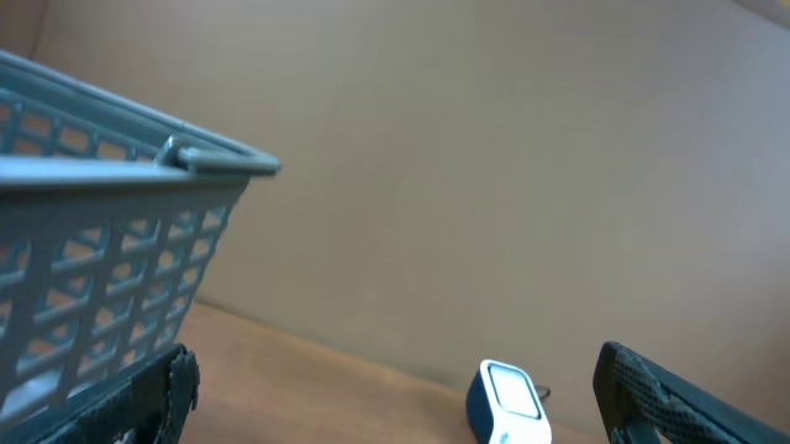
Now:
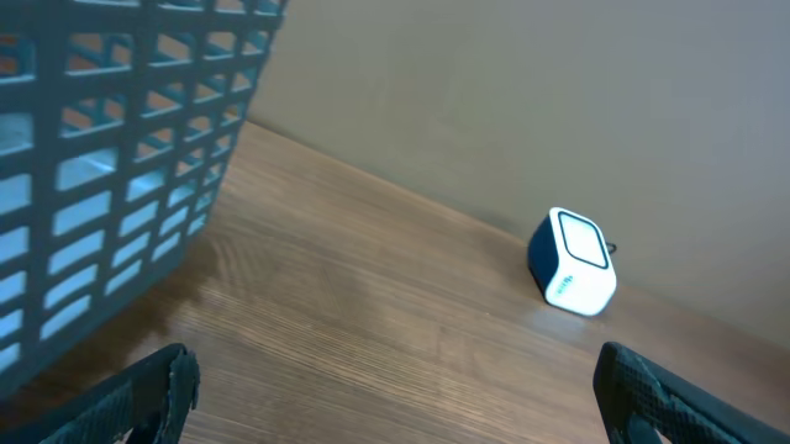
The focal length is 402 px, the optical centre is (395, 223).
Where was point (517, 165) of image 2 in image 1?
[447, 321]
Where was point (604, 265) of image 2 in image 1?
[537, 416]
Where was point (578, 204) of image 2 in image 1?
[507, 351]
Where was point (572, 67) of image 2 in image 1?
[478, 235]
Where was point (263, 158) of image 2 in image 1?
[200, 340]
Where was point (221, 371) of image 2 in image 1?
out of view
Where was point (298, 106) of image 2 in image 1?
[237, 283]
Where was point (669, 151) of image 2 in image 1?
[573, 297]
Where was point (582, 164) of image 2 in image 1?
[503, 315]
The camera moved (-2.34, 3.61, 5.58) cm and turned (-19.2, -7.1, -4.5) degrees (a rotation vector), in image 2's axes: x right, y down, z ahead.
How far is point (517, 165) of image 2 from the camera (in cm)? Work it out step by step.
Same point in image 1: (447, 321)
Lens distortion: small
With the camera's turn undone = (447, 321) rotated by (19.2, 7.1, 4.5) degrees = (494, 191)
Disparity in y = 191 - 165 = 26 px
Pixels from centre = 191 - 223 = -32 px
Depth = (focal length * move down - pixels from centre * move ahead) / disparity = (402 * 3.61 - (-32) * 5.58) / 26 = (1451.22 - (-178.56)) / 26 = 1629.78 / 26 = 62.7 cm
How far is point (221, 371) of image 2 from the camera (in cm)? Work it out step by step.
Same point in image 1: out of view, so can't triangulate
Depth by eye ~ 26.3 cm
